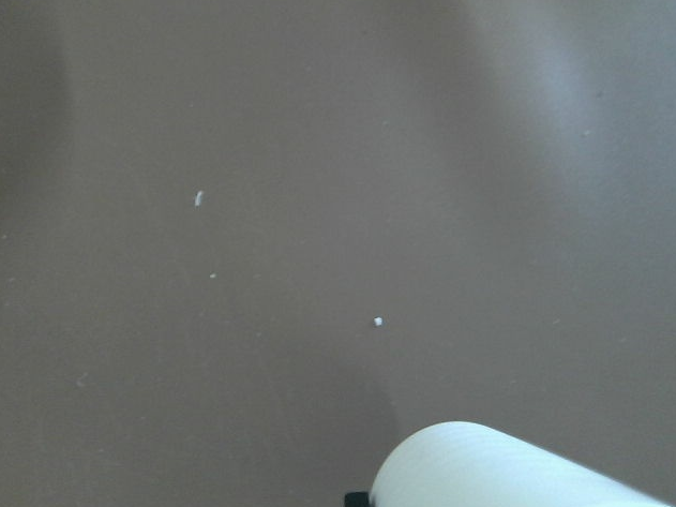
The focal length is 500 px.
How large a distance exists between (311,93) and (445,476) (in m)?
0.178

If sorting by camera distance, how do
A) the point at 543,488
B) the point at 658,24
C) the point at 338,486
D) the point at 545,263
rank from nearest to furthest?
the point at 543,488
the point at 338,486
the point at 545,263
the point at 658,24

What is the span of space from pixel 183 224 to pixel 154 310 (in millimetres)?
40

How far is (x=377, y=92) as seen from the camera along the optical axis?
9.68 inches

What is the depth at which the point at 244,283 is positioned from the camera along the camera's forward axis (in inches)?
8.73

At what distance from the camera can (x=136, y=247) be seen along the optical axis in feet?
0.730

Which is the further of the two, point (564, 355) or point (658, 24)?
point (658, 24)

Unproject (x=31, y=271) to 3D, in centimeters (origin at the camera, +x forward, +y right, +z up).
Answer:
(21.7, -13.4, -0.8)

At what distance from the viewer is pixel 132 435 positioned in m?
0.205

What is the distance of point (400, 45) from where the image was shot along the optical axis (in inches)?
9.94

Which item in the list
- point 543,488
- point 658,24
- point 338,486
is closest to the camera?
point 543,488

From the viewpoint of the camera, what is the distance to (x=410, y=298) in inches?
8.84

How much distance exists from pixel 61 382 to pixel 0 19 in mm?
179

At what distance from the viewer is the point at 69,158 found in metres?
0.230

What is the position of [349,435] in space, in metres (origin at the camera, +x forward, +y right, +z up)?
(0.210, 0.005, -0.077)

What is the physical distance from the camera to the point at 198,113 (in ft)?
0.782

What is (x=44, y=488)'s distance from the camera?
0.199m

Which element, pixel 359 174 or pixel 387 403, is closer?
pixel 387 403

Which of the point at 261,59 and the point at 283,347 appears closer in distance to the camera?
the point at 283,347

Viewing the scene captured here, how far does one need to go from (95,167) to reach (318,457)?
0.163 meters

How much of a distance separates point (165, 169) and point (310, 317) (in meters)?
0.096

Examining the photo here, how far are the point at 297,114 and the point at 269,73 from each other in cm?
2.5

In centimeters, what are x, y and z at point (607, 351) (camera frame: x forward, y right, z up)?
(22.4, 12.2, -4.4)
